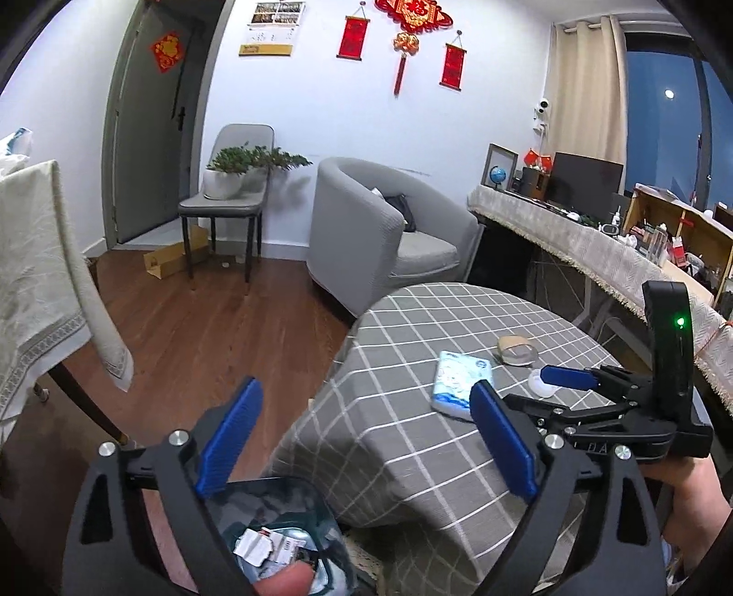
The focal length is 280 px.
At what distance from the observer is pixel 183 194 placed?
7.037 feet

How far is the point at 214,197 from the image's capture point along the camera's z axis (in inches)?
44.97

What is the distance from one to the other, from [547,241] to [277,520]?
1.406m

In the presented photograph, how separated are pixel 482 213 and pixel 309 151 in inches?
43.00

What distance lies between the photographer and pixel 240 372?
871 millimetres

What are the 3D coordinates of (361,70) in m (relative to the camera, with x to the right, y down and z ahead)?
(-0.015, -1.314, 1.187)

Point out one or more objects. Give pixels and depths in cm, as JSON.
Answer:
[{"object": "bin", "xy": [293, 541], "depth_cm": 43.5}, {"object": "bench", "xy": [412, 459], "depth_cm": 18.6}]

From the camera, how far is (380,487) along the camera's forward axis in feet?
0.635

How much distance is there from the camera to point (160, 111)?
1.412m

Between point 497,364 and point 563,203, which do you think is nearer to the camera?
point 497,364

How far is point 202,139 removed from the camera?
49.21 inches

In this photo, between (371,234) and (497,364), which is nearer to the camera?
(497,364)

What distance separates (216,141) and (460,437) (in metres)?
1.689

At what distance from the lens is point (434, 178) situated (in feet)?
5.200

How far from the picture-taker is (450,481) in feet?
0.559

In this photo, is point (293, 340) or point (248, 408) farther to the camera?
point (293, 340)

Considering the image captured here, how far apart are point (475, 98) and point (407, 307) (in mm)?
1717

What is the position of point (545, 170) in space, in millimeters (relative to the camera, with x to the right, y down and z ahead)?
(1221, -899, 1453)
